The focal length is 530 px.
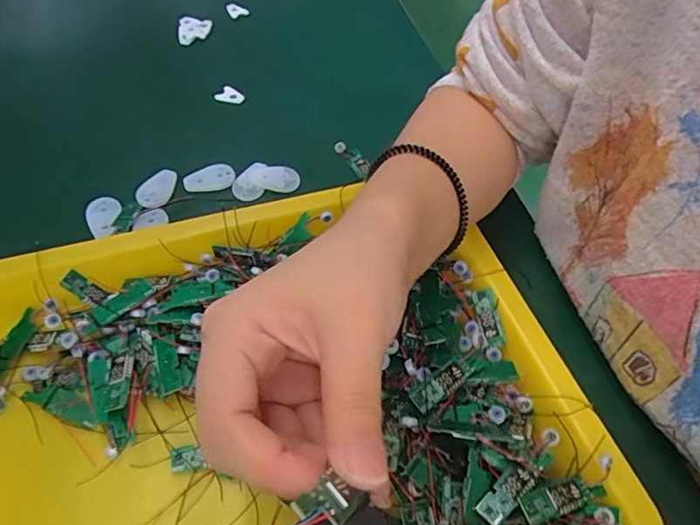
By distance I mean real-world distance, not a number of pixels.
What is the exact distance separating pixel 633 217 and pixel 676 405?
3.62 inches

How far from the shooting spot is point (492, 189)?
311 millimetres

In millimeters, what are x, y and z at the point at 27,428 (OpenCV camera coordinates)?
(-164, 85, 270)

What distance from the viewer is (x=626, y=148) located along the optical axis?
9.82 inches

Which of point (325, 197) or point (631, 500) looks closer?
point (631, 500)

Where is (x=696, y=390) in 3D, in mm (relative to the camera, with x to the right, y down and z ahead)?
(156, 58, 235)

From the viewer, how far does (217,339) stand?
169 millimetres

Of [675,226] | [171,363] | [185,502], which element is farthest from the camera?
[171,363]

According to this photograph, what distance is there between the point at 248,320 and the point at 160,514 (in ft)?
0.45

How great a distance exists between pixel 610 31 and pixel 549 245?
14.1 cm

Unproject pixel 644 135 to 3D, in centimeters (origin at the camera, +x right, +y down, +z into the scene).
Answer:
(13.1, -5.7, 23.2)

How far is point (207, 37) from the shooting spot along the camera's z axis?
50.6 centimetres

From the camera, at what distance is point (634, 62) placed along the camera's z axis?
0.23 metres

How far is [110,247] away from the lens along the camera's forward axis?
309 millimetres

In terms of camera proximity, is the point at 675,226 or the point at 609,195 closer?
the point at 675,226

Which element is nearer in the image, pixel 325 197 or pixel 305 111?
pixel 325 197

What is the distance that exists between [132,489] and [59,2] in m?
0.59

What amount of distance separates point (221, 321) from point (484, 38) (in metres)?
0.23

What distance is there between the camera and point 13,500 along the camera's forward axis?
25.2 cm

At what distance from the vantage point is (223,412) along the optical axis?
154mm

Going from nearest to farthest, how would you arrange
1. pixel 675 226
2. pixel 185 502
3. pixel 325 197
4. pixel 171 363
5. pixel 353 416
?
pixel 353 416 → pixel 675 226 → pixel 185 502 → pixel 171 363 → pixel 325 197

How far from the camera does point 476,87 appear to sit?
30.8cm

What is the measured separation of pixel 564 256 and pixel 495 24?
0.14 meters
